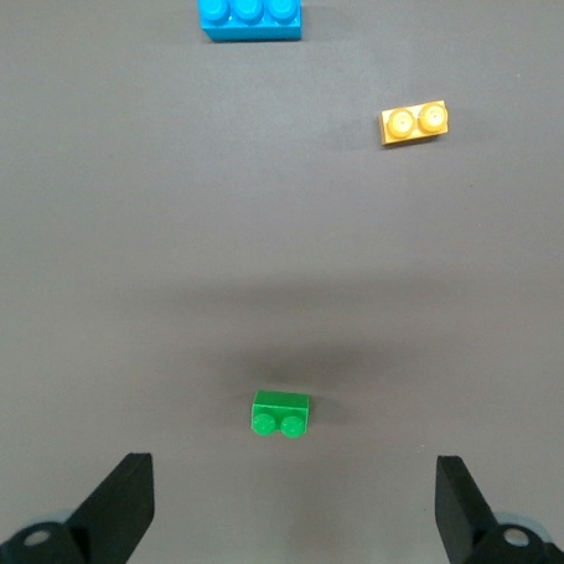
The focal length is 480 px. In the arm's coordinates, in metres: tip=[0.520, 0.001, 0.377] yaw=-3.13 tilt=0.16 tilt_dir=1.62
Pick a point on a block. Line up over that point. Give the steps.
Block: pixel (244, 15)
Spot straight below the gripper: (315, 257)
Error right in the image ≈ -0.059 m
Error up in the image ≈ 0.237 m
Image right, in the arm's axes = (cos(yaw), sin(yaw)) = (cos(-3.13), sin(-3.13)) = (-1.000, -0.012)
Image up, in the arm's axes = (-sin(yaw), cos(yaw)) = (0.012, -1.000)
Move = error right × image right + error up × image up = -0.059 × (-1.000, -0.012) + 0.237 × (0.012, -1.000) = (0.062, -0.236) m
New position = tip + move = (0.520, 0.001) + (0.062, -0.236) = (0.582, -0.235) m
Length of the move = √(0.062² + (-0.236)²) = 0.244 m
Already lined up (within 0.02 m)? 0.244 ≥ 0.02, so no
